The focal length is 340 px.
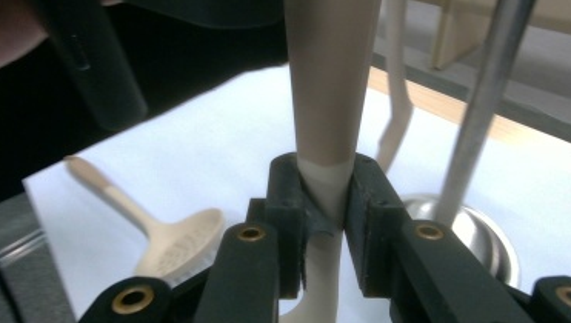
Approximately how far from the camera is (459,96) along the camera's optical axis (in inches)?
61.83

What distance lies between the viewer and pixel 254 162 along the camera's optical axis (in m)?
0.460

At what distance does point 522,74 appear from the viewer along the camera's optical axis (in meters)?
1.644

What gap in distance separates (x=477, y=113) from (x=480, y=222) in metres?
0.179

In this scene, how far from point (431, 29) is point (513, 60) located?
7.113 feet

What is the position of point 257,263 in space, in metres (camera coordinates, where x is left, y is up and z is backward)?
(0.005, -0.019, -0.062)

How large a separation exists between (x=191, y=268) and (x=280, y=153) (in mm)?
214

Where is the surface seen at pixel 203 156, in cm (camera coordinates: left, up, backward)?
(11.6, 0.8, -47.9)

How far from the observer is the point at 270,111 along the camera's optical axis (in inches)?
21.33

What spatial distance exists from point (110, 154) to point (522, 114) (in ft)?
5.233

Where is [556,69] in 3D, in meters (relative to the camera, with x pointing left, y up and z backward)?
(-1.356, 0.459, -1.636)

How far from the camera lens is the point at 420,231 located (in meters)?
0.071

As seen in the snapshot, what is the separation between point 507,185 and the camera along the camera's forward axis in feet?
1.258

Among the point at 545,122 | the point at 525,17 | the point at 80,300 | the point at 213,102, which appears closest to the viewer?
the point at 525,17

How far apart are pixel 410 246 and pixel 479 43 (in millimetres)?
2198

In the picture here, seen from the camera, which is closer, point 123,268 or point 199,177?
point 123,268

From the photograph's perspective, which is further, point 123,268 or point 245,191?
point 245,191

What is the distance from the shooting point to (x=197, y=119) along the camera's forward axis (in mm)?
547

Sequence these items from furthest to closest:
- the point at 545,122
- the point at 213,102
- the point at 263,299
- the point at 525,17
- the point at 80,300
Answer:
the point at 545,122
the point at 213,102
the point at 80,300
the point at 525,17
the point at 263,299

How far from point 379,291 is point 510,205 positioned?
1.185ft

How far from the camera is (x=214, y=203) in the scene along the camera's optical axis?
1.360 ft

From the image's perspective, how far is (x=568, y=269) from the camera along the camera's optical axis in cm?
30.4

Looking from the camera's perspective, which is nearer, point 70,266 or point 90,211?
point 70,266
